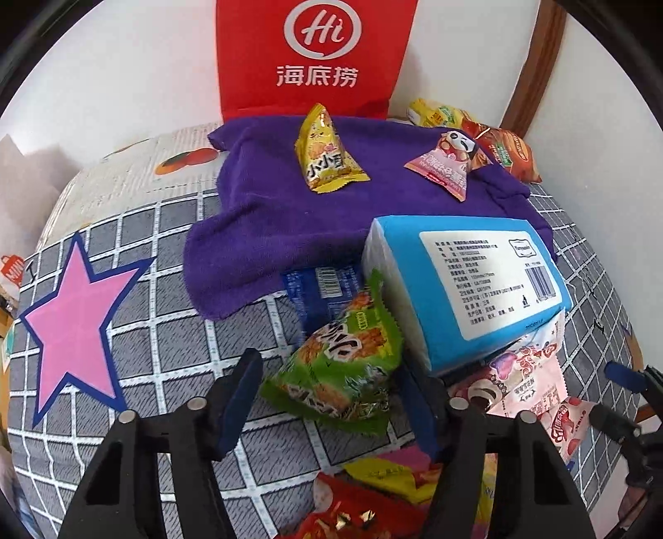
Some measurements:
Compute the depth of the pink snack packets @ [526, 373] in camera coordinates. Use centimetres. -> 12.3 centimeters
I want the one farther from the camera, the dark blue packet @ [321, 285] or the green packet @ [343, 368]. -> the dark blue packet
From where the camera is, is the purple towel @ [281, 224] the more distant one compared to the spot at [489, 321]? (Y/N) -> Y
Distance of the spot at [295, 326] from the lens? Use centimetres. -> 15.7 centimeters
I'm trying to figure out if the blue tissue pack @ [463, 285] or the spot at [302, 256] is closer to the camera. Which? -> the blue tissue pack @ [463, 285]
